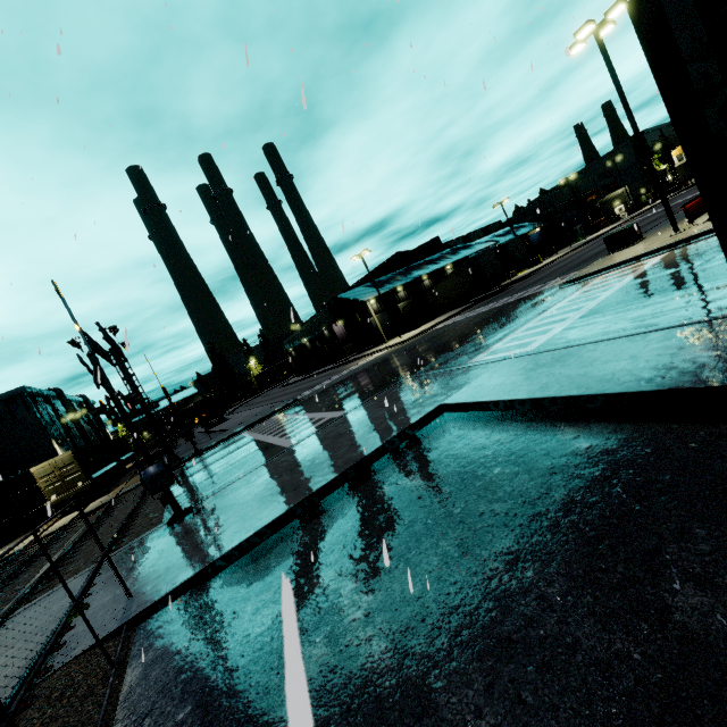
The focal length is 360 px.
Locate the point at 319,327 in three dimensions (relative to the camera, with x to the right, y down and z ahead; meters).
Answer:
(-6.65, -5.44, 55.28)

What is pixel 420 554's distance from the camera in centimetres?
462

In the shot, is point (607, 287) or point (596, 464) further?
point (607, 287)

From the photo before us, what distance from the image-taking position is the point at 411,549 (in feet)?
15.8

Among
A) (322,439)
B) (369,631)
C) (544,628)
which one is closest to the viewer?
(544,628)

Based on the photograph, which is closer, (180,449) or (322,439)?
(322,439)

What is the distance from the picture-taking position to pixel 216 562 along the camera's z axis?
6.28m

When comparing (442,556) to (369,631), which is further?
(442,556)

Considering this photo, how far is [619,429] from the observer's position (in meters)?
5.17

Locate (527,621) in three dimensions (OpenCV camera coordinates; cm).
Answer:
(141, 222, 313)

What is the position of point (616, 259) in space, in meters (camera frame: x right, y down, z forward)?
(12.85, -5.29, 18.48)

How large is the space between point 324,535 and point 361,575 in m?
1.66

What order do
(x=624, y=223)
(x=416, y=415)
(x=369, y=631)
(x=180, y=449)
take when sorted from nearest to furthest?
1. (x=369, y=631)
2. (x=416, y=415)
3. (x=180, y=449)
4. (x=624, y=223)

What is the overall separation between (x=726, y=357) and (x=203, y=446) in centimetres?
2817

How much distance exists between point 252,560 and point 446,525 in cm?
386

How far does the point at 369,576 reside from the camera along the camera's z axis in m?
4.69

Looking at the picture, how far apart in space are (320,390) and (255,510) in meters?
21.2

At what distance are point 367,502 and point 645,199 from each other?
85.4m

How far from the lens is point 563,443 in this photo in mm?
5508

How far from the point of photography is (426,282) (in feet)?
175

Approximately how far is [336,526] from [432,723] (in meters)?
3.80

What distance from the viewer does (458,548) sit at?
14.5ft

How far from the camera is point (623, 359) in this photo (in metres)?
6.23
